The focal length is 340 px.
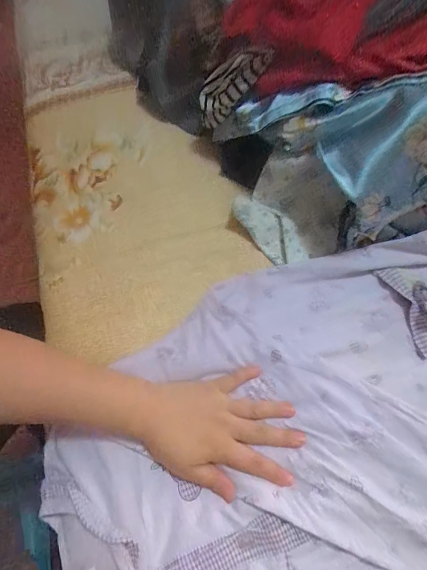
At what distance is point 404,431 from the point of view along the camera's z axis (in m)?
0.337

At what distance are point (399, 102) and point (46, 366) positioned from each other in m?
0.438

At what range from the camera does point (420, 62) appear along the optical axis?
0.333m

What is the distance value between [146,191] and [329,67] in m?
0.259

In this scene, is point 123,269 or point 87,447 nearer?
point 87,447

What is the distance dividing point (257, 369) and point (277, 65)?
342 mm

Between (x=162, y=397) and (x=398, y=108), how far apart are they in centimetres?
37.7

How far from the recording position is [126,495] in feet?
1.055

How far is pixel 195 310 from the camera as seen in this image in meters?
0.385

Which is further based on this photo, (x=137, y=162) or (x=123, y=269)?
(x=137, y=162)

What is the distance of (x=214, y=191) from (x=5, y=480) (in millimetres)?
678

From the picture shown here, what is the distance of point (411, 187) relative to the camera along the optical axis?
365mm

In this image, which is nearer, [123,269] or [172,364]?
[172,364]

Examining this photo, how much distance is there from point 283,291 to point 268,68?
0.257 meters

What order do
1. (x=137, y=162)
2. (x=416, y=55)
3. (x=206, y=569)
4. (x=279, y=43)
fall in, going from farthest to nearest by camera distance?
(x=137, y=162) → (x=279, y=43) → (x=416, y=55) → (x=206, y=569)

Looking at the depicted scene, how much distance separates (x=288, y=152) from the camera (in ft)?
1.335

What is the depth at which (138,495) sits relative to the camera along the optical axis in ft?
1.056

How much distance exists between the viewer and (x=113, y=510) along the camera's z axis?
316 mm

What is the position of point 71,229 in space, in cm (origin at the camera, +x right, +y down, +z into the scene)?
(-19.1, -7.4, 45.1)

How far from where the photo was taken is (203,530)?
0.309 meters

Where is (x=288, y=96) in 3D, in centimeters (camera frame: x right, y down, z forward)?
(8.5, -21.3, 38.1)

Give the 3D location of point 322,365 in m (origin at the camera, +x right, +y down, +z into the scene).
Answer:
(0.119, 0.087, 0.366)

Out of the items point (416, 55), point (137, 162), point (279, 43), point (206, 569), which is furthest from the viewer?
point (137, 162)
